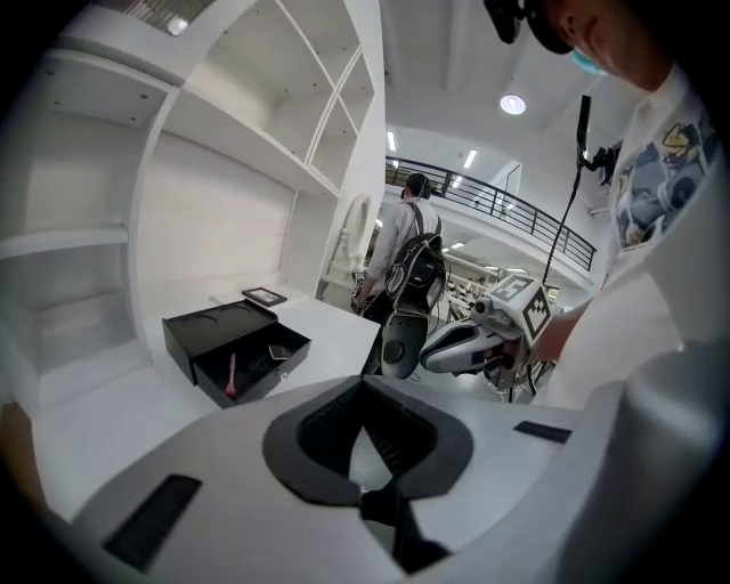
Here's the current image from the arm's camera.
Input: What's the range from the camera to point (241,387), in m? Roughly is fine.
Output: roughly 0.27m
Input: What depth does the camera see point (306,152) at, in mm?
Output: roughly 436mm
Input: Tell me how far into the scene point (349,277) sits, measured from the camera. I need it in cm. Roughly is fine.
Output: roughly 152cm
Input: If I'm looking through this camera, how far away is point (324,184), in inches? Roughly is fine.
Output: roughly 23in
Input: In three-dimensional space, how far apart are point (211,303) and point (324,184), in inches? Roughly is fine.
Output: roughly 23in
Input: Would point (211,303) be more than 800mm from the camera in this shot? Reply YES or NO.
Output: NO
